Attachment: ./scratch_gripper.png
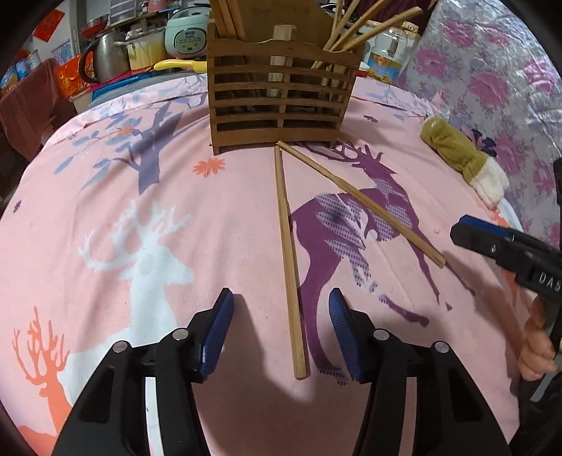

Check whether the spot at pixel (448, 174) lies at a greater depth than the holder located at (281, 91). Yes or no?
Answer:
yes
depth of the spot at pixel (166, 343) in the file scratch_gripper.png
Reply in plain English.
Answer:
Approximately 6.6 cm.
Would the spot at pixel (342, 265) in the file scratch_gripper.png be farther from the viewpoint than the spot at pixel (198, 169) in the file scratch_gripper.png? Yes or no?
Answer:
no
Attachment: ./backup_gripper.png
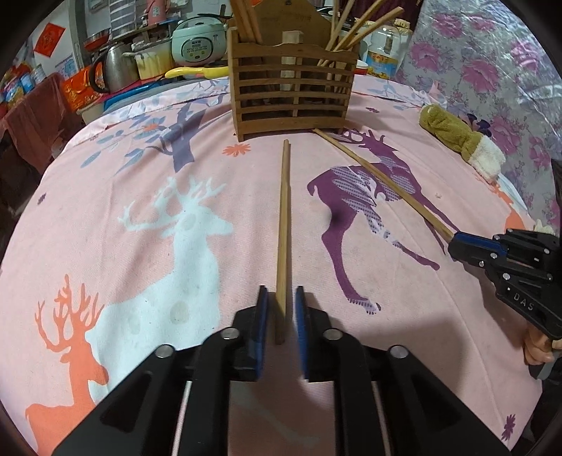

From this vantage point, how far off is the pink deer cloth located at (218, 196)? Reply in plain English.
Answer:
I'd say 17.1 cm.
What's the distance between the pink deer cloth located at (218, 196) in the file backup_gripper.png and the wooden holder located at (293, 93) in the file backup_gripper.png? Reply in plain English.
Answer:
Approximately 14.7 cm.
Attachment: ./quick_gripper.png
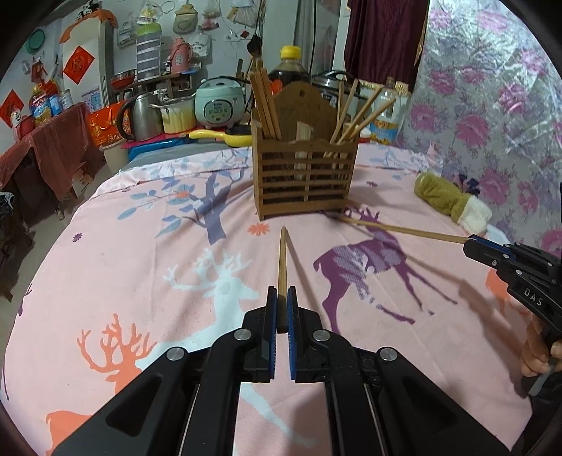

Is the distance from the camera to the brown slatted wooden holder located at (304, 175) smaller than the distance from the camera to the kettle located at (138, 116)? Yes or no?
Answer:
yes
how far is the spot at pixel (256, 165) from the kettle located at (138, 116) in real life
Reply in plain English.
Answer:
approx 81.6 cm
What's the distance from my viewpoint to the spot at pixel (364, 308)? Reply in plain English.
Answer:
Roughly 20.4 cm.
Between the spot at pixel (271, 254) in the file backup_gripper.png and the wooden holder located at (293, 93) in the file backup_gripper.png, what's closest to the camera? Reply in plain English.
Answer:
The spot at pixel (271, 254) in the file backup_gripper.png is in front.
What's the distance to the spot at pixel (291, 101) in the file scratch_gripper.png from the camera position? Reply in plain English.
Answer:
Somewhere near 17.7 cm.
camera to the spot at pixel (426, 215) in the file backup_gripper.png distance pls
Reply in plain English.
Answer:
I'd estimate 17.6 cm.
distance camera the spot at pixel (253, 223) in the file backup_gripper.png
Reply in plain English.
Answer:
I'd say 15.8 cm.
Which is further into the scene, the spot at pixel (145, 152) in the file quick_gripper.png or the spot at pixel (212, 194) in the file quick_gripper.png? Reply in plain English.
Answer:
Looks like the spot at pixel (145, 152) in the file quick_gripper.png.
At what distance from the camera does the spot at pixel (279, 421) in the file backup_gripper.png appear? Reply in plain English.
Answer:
Around 8.4 cm.
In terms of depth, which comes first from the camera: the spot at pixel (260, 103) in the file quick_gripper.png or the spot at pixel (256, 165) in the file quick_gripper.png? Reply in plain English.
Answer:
The spot at pixel (260, 103) in the file quick_gripper.png sits closer.
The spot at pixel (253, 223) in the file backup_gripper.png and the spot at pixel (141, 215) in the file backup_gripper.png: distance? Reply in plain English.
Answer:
It comes to 9.9 cm.
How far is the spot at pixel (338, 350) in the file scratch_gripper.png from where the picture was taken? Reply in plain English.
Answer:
The depth is 11.3 cm.
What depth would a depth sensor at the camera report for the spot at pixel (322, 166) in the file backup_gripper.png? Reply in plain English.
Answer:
Roughly 20.5 cm from the viewpoint.
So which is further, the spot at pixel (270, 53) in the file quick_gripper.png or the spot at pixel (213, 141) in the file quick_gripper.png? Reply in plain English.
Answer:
It would be the spot at pixel (270, 53) in the file quick_gripper.png.
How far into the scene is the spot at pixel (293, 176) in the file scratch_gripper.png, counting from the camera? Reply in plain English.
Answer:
The depth is 19.0 cm.
